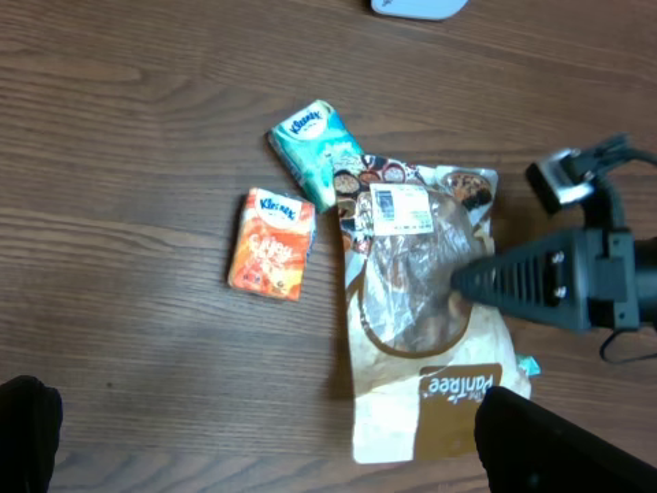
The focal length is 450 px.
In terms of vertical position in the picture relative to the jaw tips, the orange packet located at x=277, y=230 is further up.
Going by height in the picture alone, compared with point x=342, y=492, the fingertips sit higher.
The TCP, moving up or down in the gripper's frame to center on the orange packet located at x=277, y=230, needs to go 57 mm down.
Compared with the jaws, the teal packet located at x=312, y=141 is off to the right.
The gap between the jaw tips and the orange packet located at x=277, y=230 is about 229 mm.
